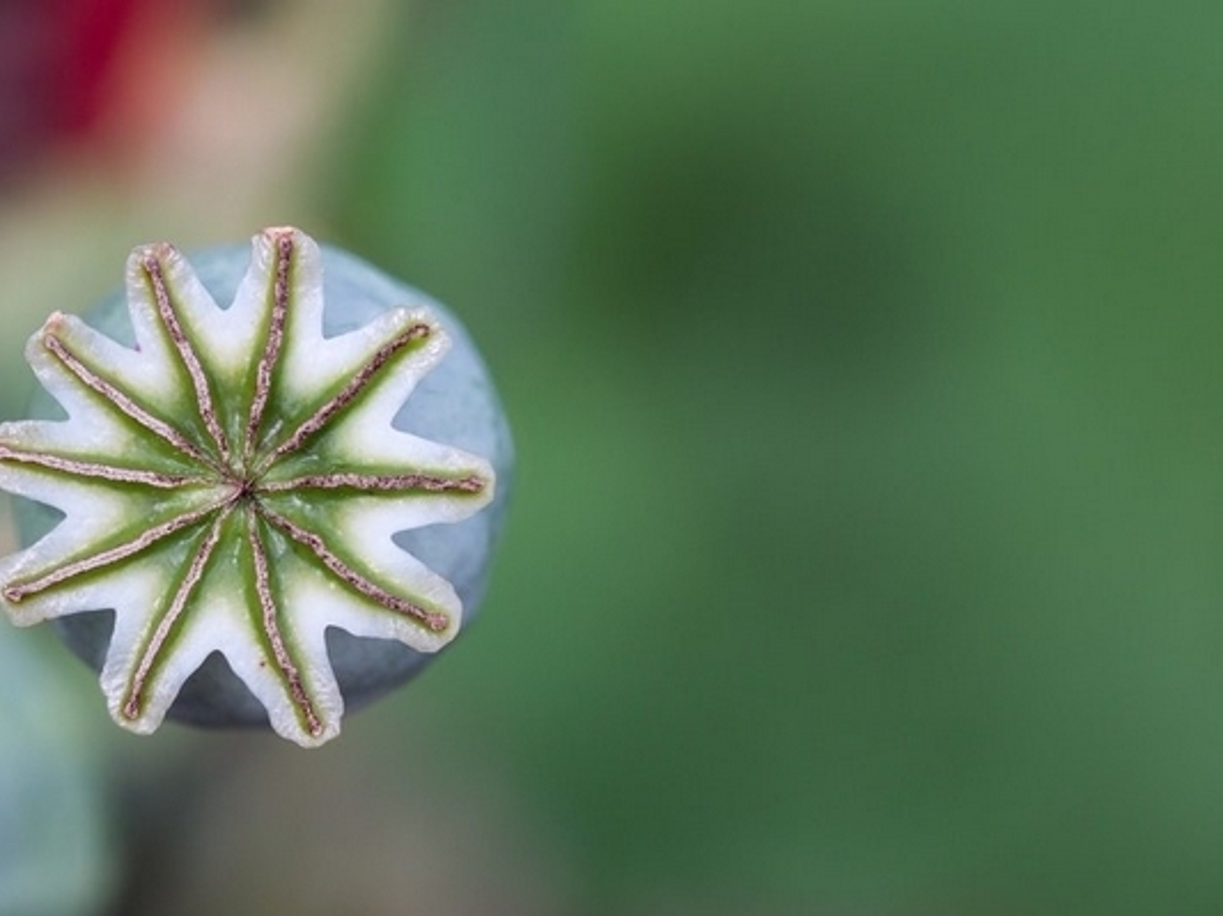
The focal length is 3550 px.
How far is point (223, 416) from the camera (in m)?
0.222
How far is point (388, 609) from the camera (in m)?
0.215
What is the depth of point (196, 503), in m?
0.220
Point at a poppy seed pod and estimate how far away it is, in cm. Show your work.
Position in the image: (253, 487)
Endpoints: (1, 593), (492, 386)
Size in the image = √((492 - 1)² + (593 - 386)²) = 533 px
Real size ≈ 3.3 cm
Depth = focal length · real size / size in the image = 3550 · 3.3 / 533 = 22.0 cm
